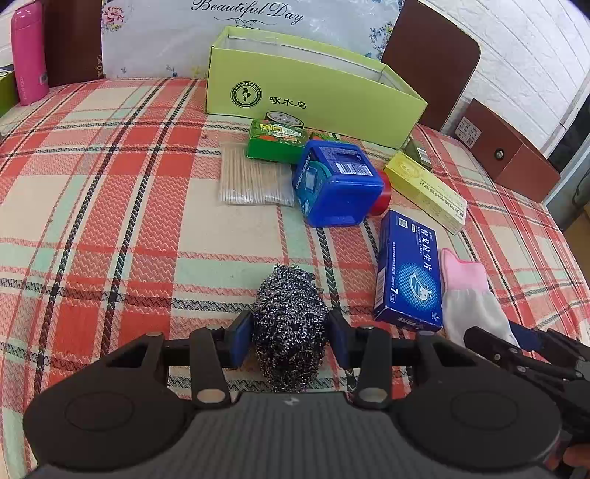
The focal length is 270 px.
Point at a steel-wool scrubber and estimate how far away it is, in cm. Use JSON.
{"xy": [289, 324], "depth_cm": 12.5}
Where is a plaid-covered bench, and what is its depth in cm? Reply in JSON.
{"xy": [110, 221], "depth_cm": 18.1}
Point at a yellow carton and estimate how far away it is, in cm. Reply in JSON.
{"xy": [424, 189], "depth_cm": 28.9}
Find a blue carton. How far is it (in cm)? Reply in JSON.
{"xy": [409, 272], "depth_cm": 20.4}
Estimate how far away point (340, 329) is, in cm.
11.3
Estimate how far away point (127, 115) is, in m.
0.259
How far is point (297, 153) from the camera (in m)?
0.246
